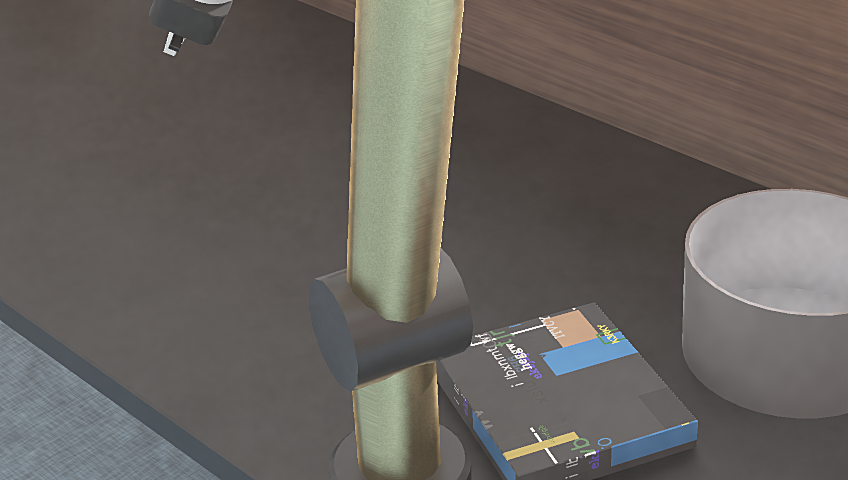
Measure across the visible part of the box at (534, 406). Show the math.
True size ≈ 14.5 cm
Edge pixels: (468, 427), (653, 370)
Size in pixels = sqrt((653 - 468)^2 + (427 - 370)^2) = 194 px
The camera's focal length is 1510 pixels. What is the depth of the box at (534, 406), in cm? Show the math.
Distance = focal length * true size / size in pixels = 1510 * 14.5 / 194 = 112.9 cm
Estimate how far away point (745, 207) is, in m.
1.191
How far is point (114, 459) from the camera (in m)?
2.103
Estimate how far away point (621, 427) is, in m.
1.065
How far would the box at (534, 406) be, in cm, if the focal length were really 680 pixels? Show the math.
Distance = focal length * true size / size in pixels = 680 * 14.5 / 194 = 50.8 cm
